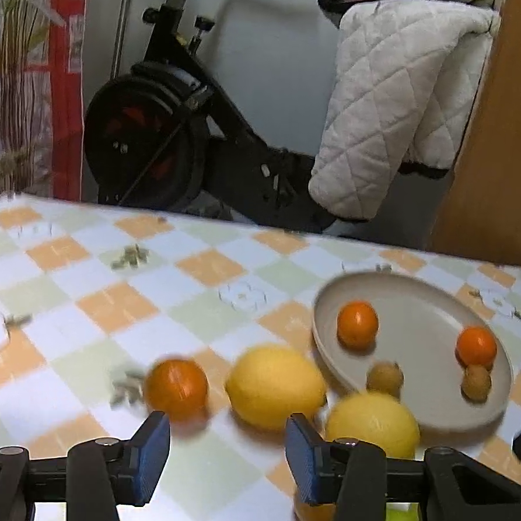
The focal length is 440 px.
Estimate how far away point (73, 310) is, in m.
0.36
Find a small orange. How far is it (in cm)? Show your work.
Position in the image: (356, 317)
Endpoints: (357, 301), (357, 349)
Size in pixels = 349 - 301 = 48 px
Physical size ≈ 4.0 cm
Depth = focal length × physical size / size in pixels = 440 × 4.0 / 48 = 36.7 cm
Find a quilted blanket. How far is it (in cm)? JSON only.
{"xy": [411, 59], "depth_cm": 65.2}
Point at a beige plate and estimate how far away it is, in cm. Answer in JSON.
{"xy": [420, 320], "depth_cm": 40.0}
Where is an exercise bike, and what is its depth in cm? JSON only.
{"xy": [151, 149], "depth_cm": 121.4}
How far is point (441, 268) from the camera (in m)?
0.51
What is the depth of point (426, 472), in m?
0.09
